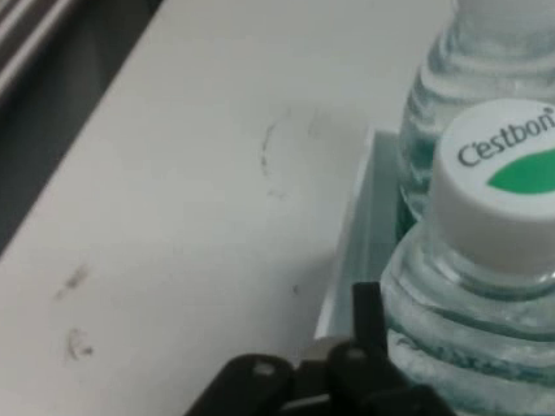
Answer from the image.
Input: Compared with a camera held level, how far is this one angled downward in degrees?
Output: 49 degrees
